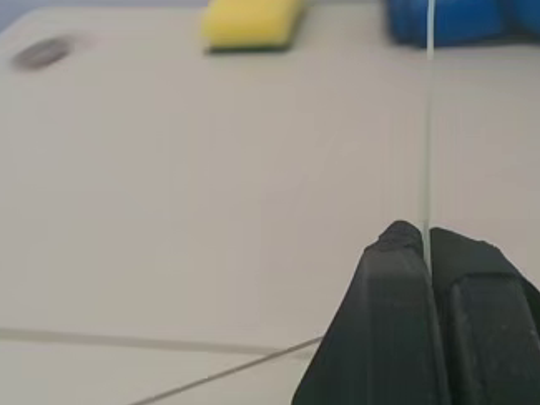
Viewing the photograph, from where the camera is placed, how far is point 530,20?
45.5 centimetres

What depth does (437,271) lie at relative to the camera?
0.077 meters

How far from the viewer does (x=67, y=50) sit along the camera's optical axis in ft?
1.945

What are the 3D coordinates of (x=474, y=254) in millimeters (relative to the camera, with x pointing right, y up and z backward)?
(26, -7, -80)

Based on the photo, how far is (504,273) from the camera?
74mm

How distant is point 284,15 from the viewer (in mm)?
527

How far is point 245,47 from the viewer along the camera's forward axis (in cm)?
53.5

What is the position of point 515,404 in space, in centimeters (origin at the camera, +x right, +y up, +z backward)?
(2.3, -1.9, -5.8)

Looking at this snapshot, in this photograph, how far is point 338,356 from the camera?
0.068m

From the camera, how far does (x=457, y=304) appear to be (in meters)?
0.070

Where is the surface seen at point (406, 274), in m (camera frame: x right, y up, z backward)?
(0.016, -0.008, -0.075)

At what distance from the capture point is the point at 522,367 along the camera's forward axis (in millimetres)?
62
